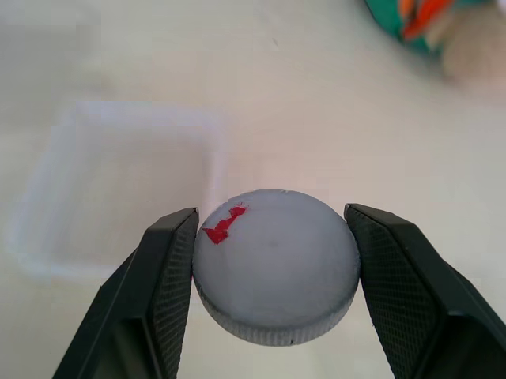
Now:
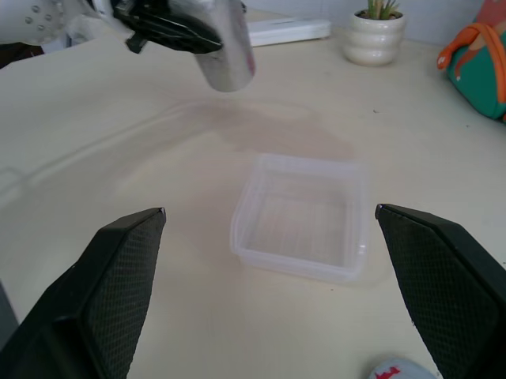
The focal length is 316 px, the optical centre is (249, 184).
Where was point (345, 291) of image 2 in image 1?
hidden
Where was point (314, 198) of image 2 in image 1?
[177, 158]
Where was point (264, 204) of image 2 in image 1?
[108, 170]
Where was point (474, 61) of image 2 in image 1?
out of view
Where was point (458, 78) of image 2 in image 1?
out of view
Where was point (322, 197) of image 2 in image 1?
[188, 155]
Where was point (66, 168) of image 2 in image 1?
out of view
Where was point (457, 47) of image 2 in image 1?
out of view
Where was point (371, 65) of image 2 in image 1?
out of view
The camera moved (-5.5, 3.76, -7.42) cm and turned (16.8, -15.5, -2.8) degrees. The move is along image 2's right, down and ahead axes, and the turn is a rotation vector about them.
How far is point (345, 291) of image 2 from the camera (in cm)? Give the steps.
Match in image 1: hidden, so can't triangulate
Estimated depth ≈ 23.8 cm
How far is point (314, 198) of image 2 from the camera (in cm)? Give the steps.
Match in image 1: (177, 158)
Lens distortion: small
With the camera's turn undone = (177, 158) rotated by (-16.8, 15.5, 2.8) degrees = (263, 250)
Parallax in y = 250 − 198 = 52 px
Pixels from centre = 250 − 184 = 66 px
Depth = (focal length × move down − pixels from centre × move ahead) / parallax = (316 × 3.76 − 66 × (-7.42)) / 52 = (1188.16 − (-489.72)) / 52 = 1677.88 / 52 = 32.3 cm
